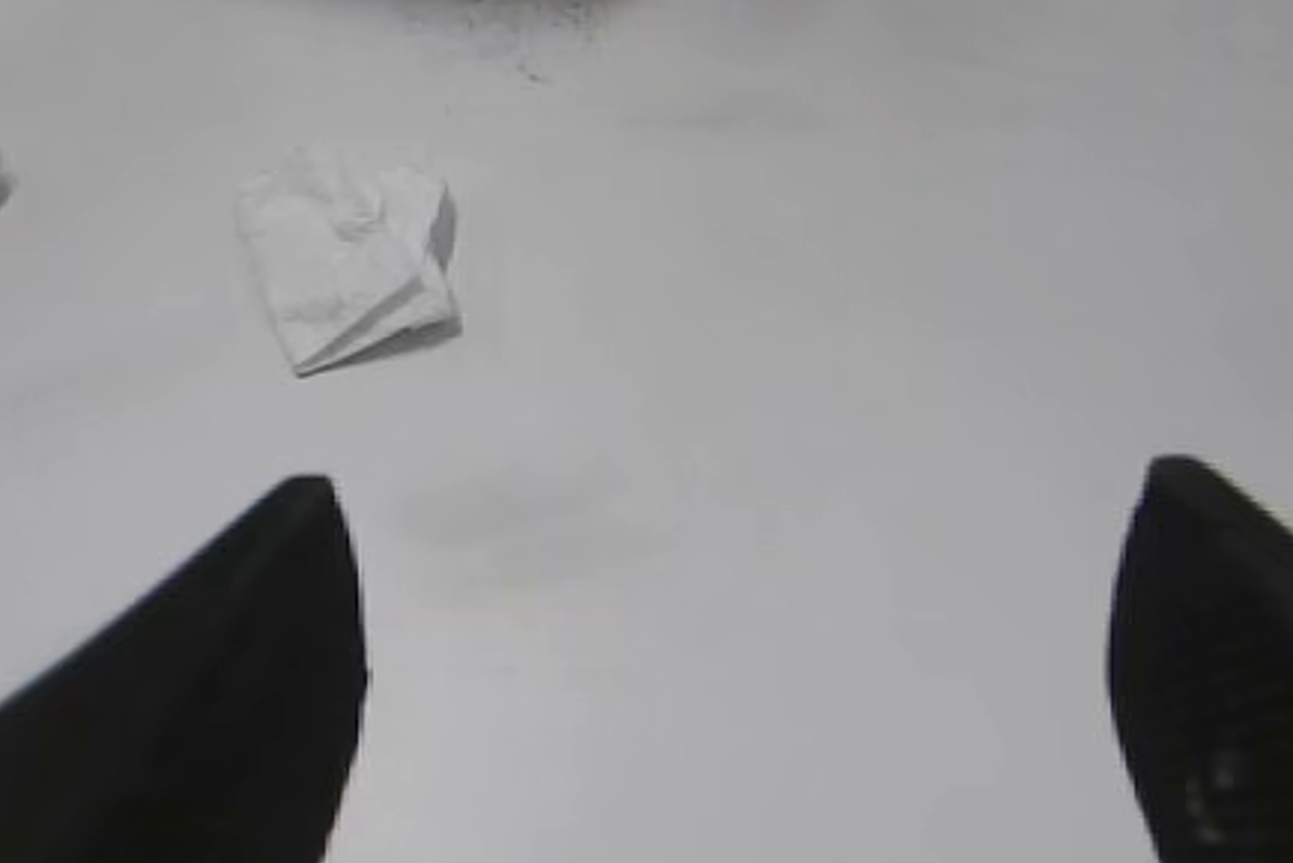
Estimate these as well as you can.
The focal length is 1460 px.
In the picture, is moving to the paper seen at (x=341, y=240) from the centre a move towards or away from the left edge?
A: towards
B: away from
A
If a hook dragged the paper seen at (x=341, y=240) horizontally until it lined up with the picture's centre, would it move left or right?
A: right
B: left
A
